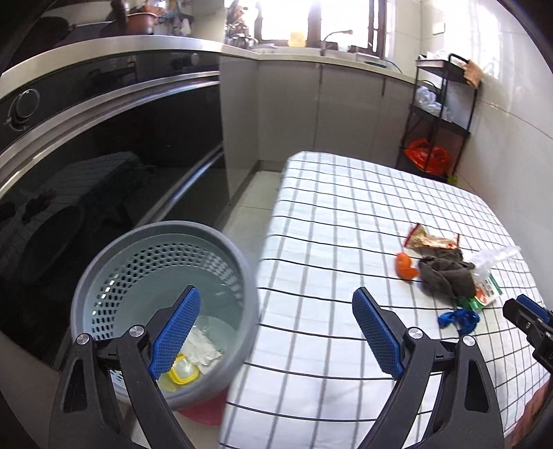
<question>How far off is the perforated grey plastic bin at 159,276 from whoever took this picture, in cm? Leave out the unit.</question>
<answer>33.9</answer>
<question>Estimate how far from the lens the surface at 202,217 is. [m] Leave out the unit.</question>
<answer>0.732</answer>
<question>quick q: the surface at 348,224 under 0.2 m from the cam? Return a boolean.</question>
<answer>false</answer>
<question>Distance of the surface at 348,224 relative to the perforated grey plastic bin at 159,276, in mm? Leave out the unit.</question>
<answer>347</answer>
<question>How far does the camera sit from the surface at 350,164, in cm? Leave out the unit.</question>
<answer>50.9</answer>
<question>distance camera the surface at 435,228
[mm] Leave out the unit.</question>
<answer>345</answer>
